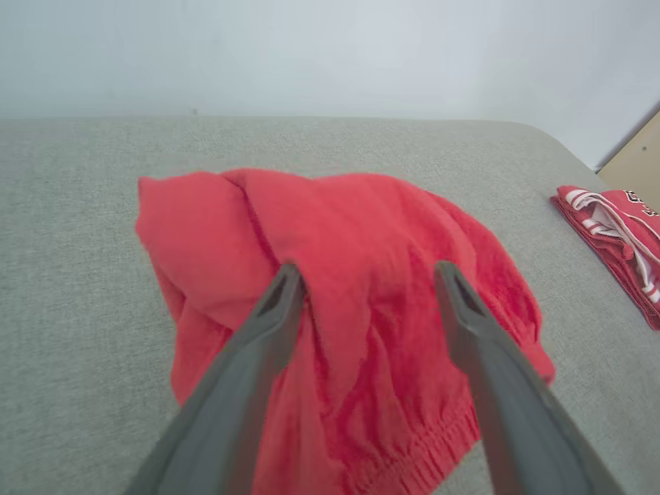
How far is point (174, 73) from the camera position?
424 mm

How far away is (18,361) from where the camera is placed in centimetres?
14.7

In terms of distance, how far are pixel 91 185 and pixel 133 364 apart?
0.131 m

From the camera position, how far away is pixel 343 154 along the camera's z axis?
0.319 m

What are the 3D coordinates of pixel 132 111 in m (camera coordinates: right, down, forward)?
(-0.247, -0.171, 0.438)

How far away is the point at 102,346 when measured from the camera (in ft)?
0.522

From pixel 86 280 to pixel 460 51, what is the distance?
24.01 inches

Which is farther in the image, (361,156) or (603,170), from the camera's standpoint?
(603,170)

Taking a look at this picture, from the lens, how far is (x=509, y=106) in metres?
0.684

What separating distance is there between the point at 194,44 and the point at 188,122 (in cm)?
17.0

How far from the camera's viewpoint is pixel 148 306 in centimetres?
17.7

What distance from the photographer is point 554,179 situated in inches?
16.12

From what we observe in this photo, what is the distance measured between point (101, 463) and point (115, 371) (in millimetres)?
37

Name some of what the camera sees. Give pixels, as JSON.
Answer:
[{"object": "garment", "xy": [344, 302]}]

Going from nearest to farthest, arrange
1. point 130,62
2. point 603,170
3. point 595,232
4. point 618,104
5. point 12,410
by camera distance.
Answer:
point 12,410 → point 595,232 → point 130,62 → point 618,104 → point 603,170

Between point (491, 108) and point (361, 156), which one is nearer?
point (361, 156)

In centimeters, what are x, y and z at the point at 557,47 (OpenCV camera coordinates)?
(44.3, -39.1, 60.9)

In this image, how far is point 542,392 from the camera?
0.059m
